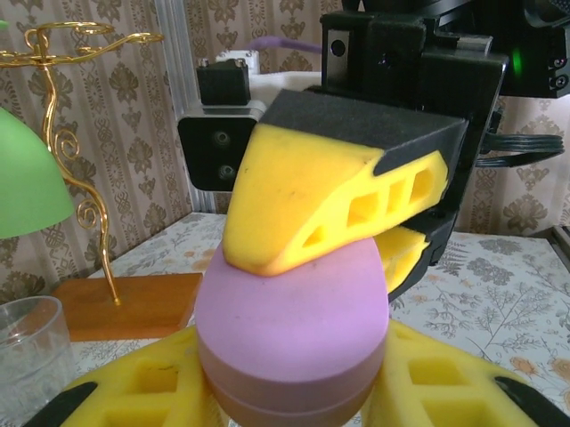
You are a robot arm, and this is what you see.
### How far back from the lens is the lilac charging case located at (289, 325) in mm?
64 mm.

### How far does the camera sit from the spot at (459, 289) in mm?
461 mm.

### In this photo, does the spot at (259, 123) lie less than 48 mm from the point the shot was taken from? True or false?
False.

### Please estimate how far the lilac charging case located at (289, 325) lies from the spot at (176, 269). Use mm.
543 mm.

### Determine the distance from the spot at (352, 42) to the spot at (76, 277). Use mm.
603 mm.

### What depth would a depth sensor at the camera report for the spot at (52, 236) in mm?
526 mm.

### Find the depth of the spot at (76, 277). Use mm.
568 mm.

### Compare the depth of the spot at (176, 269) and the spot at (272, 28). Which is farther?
The spot at (272, 28).

